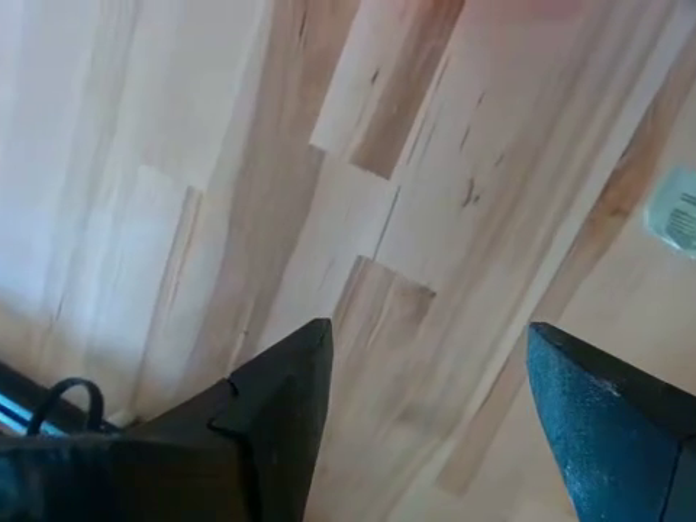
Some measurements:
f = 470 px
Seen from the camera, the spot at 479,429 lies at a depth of 23.1 cm.
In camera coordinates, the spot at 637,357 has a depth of 19.9 cm.
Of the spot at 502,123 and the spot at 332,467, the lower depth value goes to the spot at 502,123.
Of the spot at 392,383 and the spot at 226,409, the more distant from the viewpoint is the spot at 392,383.
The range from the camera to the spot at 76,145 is 27.6 cm.
